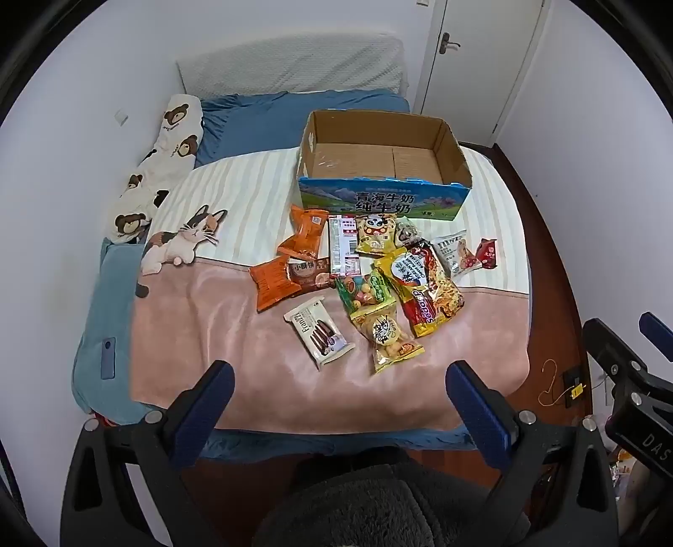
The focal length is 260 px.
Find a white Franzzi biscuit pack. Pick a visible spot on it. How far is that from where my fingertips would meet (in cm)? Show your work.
Where the fingertips would meet: pixel (339, 351), depth ≈ 13.1 cm
White Franzzi biscuit pack: pixel (319, 334), depth ≈ 44.9 cm
Ahead = object depth - fingertip depth = 44.9 - 13.1 = 31.8 cm
Right of the fingertips ≈ -3.5 cm
Down from the fingertips ≈ 5.3 cm
Total distance = √(ahead² + right² + down²) = √(31.8² + (-3.5)² + 5.3²) = 32.4 cm
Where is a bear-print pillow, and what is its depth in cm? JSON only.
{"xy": [168, 142], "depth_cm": 94.3}
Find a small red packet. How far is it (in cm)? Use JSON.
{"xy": [486, 253], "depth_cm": 50.8}
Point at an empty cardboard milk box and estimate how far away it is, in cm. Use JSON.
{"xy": [454, 145], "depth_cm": 48.2}
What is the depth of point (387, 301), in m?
0.484
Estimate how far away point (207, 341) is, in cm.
41.7
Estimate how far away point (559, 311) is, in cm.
133.0
